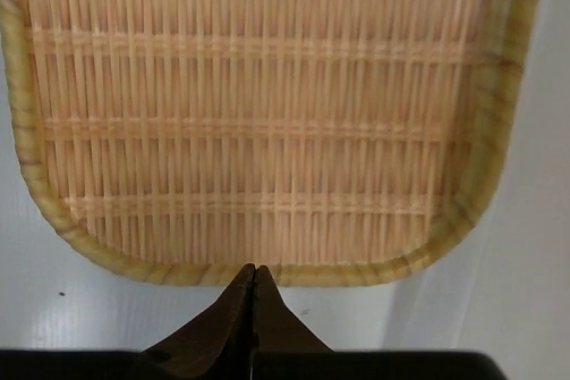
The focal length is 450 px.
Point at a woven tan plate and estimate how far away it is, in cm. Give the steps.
Location: (294, 110)
Edge pixels: (13, 117), (512, 117)
Span in the image = 512 − 13 = 499 px
Physical span ≈ 20.3 cm
Depth = focal length × physical span ÷ span in the image = 450 × 20.3 ÷ 499 = 18.3 cm
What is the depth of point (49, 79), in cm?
16.8
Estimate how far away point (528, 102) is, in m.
0.20
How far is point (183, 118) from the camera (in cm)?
18.4
